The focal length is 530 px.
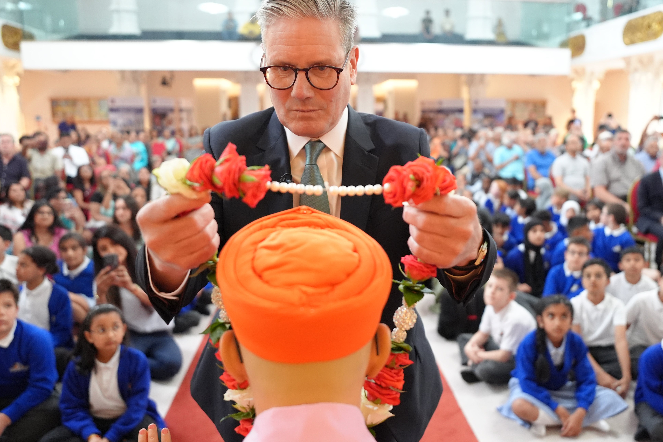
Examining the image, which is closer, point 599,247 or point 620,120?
point 599,247

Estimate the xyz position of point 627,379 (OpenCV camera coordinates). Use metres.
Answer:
(1.86, 1.00, 3.42)

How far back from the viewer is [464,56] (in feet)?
42.9

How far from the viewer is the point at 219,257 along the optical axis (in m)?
0.89

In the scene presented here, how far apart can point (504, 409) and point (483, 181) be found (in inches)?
164

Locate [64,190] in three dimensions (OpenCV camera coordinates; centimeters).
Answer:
(-282, -32, 552)

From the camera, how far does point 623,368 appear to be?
345cm

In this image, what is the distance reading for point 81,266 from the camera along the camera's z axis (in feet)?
13.5

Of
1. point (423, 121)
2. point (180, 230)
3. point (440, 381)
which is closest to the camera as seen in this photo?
point (180, 230)

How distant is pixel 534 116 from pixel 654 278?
44.1 ft

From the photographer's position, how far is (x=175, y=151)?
10840mm

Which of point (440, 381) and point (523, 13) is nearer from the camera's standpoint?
point (440, 381)

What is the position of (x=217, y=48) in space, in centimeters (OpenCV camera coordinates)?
(-270, -409, 1256)

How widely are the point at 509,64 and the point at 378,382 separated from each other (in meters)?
13.5

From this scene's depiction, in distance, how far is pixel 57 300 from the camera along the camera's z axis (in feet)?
11.7

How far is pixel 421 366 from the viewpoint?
1.35 metres

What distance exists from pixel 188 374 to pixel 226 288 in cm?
334

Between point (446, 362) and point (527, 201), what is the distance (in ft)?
7.99

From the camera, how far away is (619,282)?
4.06 m

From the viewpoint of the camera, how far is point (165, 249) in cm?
94

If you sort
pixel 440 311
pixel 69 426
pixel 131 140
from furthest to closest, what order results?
pixel 131 140 → pixel 440 311 → pixel 69 426

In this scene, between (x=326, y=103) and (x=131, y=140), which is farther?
(x=131, y=140)

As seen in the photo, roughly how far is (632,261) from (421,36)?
34.8ft
